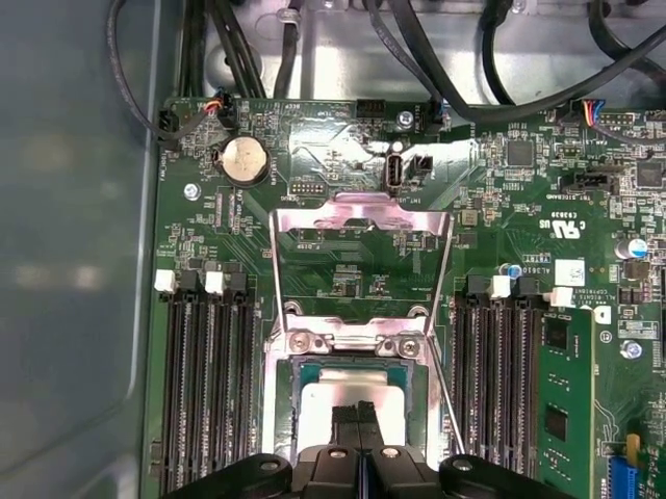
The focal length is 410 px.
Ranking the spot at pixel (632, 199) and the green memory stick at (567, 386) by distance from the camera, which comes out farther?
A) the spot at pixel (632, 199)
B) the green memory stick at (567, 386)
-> A
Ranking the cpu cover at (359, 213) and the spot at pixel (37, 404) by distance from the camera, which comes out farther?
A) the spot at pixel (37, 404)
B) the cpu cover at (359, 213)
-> B
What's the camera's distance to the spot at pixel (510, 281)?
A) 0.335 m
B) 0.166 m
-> B
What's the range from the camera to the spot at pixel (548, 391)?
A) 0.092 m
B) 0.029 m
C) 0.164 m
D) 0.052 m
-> C
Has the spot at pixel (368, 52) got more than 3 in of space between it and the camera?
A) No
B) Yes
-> B
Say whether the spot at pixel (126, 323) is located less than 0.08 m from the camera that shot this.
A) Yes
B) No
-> B
